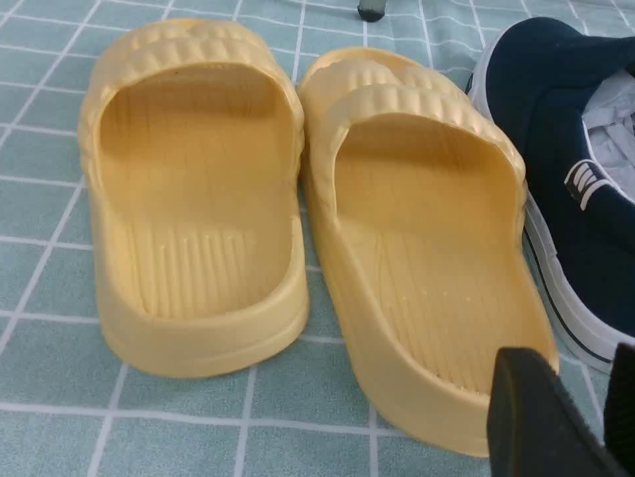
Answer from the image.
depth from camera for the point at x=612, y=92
about 0.276 meters

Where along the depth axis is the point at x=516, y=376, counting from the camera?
about 0.100 meters

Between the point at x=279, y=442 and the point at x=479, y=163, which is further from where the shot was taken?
the point at x=479, y=163

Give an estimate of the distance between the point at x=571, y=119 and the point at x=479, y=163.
about 0.043 meters

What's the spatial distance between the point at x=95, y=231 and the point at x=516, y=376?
about 0.181 meters

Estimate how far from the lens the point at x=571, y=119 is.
about 0.257 meters

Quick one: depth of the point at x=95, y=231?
about 0.234 meters

